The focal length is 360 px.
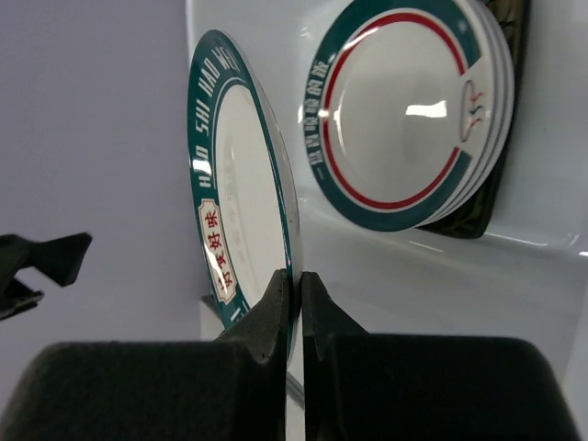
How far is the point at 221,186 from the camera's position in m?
0.253

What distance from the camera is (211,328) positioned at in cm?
89.5

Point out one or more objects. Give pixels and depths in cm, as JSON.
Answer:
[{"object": "black square plate", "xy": [476, 216], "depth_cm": 27.3}]

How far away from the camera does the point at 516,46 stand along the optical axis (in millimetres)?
234

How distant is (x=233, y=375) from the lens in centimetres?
3.7

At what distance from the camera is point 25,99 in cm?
63.2

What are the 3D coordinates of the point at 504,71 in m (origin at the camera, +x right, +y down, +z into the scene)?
(0.131, -0.097, 0.228)

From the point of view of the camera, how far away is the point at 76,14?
2.095 ft

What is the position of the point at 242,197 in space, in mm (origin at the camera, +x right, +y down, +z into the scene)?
(-36, -17, 231)

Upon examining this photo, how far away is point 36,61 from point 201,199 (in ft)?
1.909

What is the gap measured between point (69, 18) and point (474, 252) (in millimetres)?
754

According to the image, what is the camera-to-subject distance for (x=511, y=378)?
1.27 inches

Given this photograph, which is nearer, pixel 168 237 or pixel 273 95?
pixel 273 95

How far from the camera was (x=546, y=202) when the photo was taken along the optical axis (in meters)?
0.263

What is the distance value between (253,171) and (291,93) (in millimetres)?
307

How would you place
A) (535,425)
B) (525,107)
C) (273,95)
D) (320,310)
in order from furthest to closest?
(273,95)
(525,107)
(320,310)
(535,425)

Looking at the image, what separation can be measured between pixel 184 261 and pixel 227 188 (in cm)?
69.2

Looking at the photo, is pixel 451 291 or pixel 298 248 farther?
pixel 451 291
